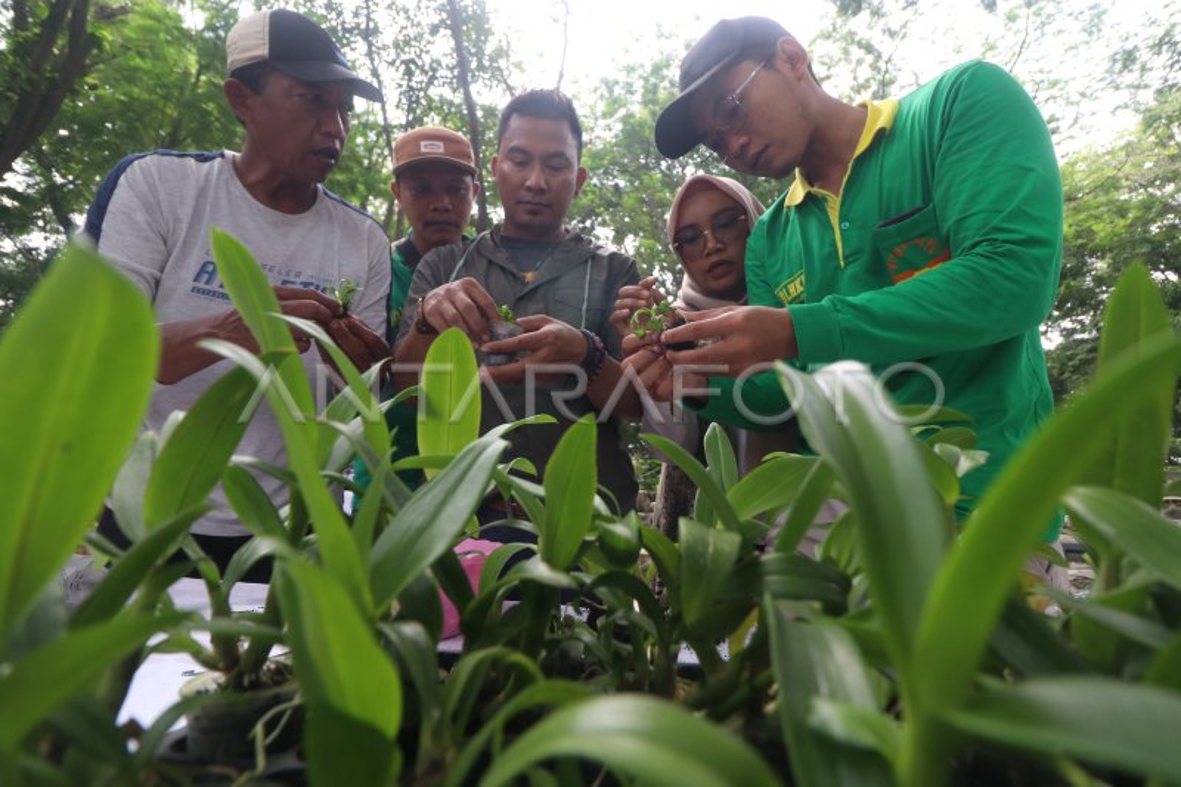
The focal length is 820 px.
1. Compute the depth of the point at (923, 200) in camera coordinates.
43.3 in.
2. Could you tell me how far apart the black baseball cap seen at (293, 49) and the man in white baseball cap seen at (267, 222) really are?
The distance is about 11.0 in.
3. What is the Euclidean distance between the woman's eyeglasses seen at (716, 231) and the man in green jacket seen at (876, 235)?
roughly 18.3 in
4. Guess how far the woman's eyeglasses seen at (716, 231) is from the lens.
Depth: 61.0 in.
5. Depth to the man in green jacket seen at (876, 235), please.
Close to 44.1 in.
6. camera to the man in white baseball cap seen at (267, 222) distance pls
Depth: 51.6 in.
7. Which is closest to the camera between the point at (239, 281) and the black baseball cap seen at (293, 49)?
Looks like the point at (239, 281).
